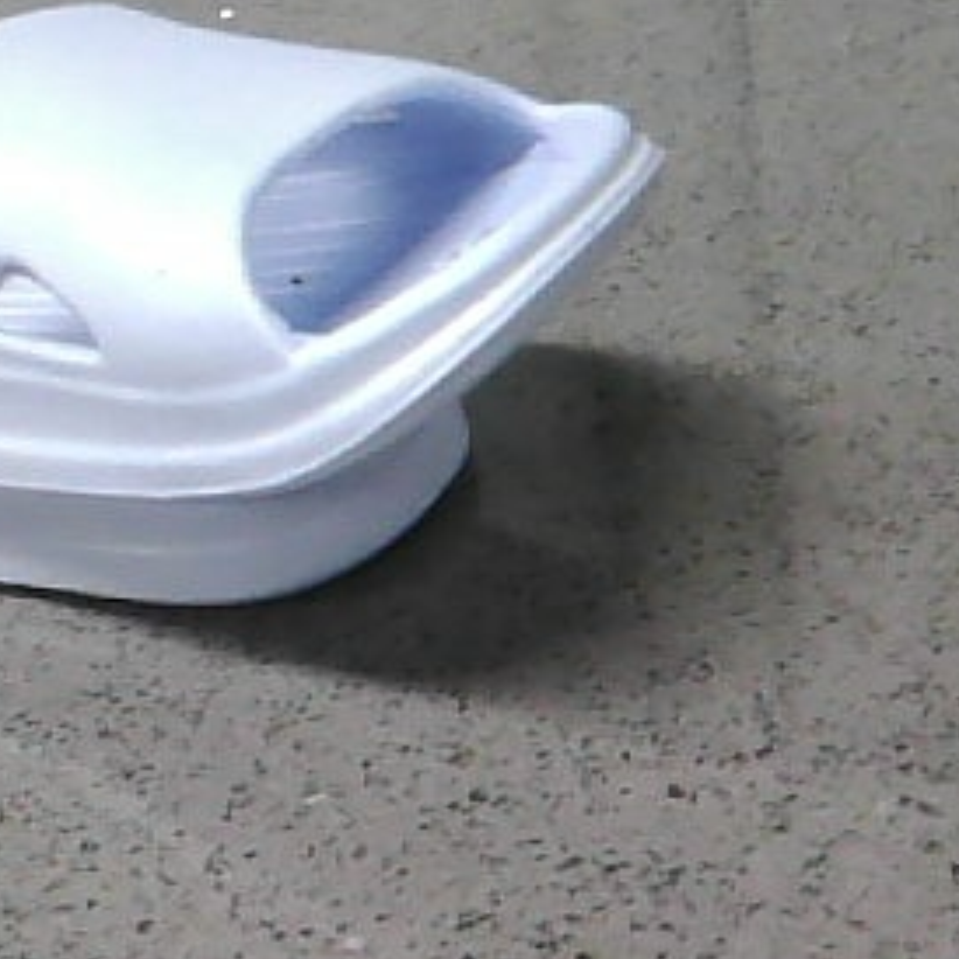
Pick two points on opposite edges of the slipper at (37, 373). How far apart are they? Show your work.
Physical size ≈ 10.4 cm
Endpoints: (14, 583), (78, 9)
Size in pixels = √((78 − 14)² + (583 − 9)²) = 578 px
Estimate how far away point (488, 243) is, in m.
0.237
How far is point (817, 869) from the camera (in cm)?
25.1
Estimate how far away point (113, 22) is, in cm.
30.2
